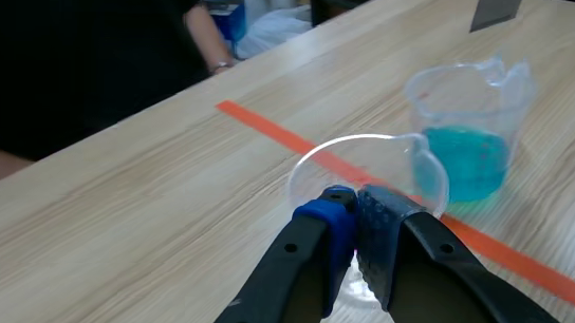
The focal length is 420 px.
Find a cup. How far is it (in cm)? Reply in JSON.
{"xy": [460, 125], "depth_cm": 29.3}
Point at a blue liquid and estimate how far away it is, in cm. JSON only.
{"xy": [474, 156], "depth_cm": 30.6}
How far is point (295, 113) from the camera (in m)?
0.47
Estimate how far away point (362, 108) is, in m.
0.47
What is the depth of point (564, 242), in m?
0.31
